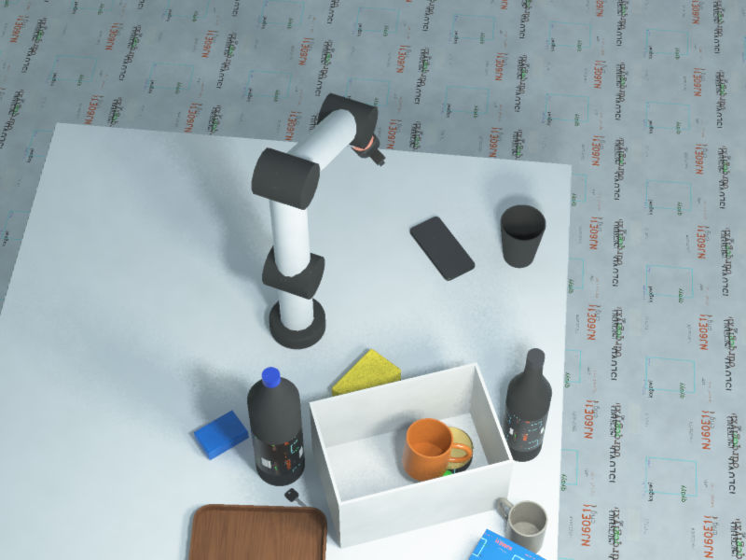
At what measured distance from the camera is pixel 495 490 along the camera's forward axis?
8.379 ft

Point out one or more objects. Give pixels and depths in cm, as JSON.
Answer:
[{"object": "mug", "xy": [430, 450], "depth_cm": 262.6}]

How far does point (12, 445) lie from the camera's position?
2689mm

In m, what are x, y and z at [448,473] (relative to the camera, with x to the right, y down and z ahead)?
(0.133, 0.338, 2.607)

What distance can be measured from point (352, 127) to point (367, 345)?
1.390ft

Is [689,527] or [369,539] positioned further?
[689,527]

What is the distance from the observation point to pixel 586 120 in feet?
13.430

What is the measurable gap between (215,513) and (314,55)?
6.330 feet

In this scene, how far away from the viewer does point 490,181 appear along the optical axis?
3.031 meters

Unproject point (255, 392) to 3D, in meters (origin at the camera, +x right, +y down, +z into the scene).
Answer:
(-0.194, 0.184, 2.451)

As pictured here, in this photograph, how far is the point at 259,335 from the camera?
282.2 centimetres

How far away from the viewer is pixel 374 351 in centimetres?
275.7

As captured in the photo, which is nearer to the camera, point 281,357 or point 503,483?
point 503,483

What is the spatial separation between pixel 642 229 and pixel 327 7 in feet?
3.784

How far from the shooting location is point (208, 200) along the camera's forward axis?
3.003 meters

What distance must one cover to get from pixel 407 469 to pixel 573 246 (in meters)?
1.407

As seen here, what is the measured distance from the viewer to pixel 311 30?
428.5 centimetres

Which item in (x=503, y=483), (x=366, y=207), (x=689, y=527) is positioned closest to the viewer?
(x=503, y=483)
